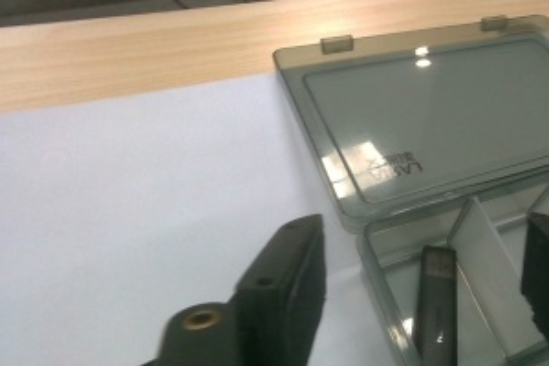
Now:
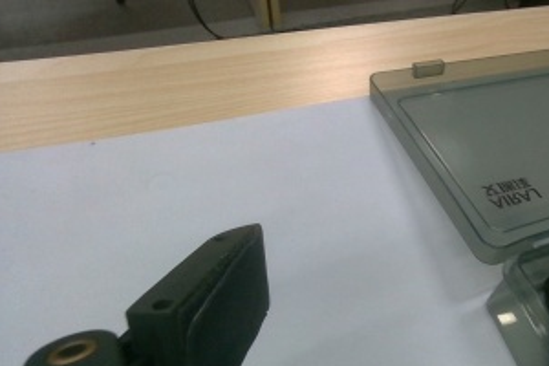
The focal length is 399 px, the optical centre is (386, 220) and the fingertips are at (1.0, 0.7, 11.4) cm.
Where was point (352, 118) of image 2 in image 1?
[256, 94]
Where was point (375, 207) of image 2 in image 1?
[264, 181]
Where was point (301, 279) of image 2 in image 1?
[184, 248]
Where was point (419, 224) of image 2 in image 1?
[308, 197]
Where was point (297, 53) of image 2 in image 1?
[217, 29]
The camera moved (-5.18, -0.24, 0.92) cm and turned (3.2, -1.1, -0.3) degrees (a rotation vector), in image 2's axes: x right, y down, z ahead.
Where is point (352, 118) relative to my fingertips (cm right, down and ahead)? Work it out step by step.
Same point in image 1: (256, 94)
Lens distortion: small
With the camera's turn undone = (256, 94) rotated by (-3.2, 1.1, 0.3) degrees = (267, 118)
Parallax in x = 267 − 352 = -85 px
Pixels from centre = 267 − 386 = -119 px
Depth = (focal length × move right − pixels from centre × move ahead) / parallax = (399 × (-5.18) − (-119) × 0.92) / (-85) = (-2066.82 − (-109.48)) / (-85) = -1957.34 / (-85) = 23.0 cm
Right of the camera = (x − centre x) × depth / focal length = (352 − 386) × 23.0 / 399 = -2.0 cm
Down from the camera = (y − centre y) × depth / focal length = (118 − 220) × 23.0 / 399 = -5.9 cm
From the fingertips = (right, down, depth) − fingertips = (-2.0, -5.9, 23.0) − (1.0, 0.7, 11.4) = (-3.0, -6.6, 11.6) cm
Between the fingers? no
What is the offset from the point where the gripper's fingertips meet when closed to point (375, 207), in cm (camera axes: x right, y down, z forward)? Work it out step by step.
Same point in image 1: (264, 181)
Lens distortion: small
With the camera's turn undone = (264, 181) rotated by (-3.2, 1.1, 0.3) degrees = (273, 203)
Parallax in x = 273 − 375 = -102 px
Pixels from centre = 273 − 386 = -113 px
Depth = (focal length × move right − pixels from centre × move ahead) / parallax = (399 × (-5.18) − (-113) × 0.92) / (-102) = (-2066.82 − (-103.96)) / (-102) = -1962.86 / (-102) = 19.2 cm
Right of the camera = (x − centre x) × depth / focal length = (375 − 386) × 19.2 / 399 = -0.5 cm
Down from the camera = (y − centre y) × depth / focal length = (207 − 220) × 19.2 / 399 = -0.6 cm
From the fingertips = (right, down, depth) − fingertips = (-0.5, -0.6, 19.2) − (1.0, 0.7, 11.4) = (-1.5, -1.3, 7.8) cm
Between the fingers? no
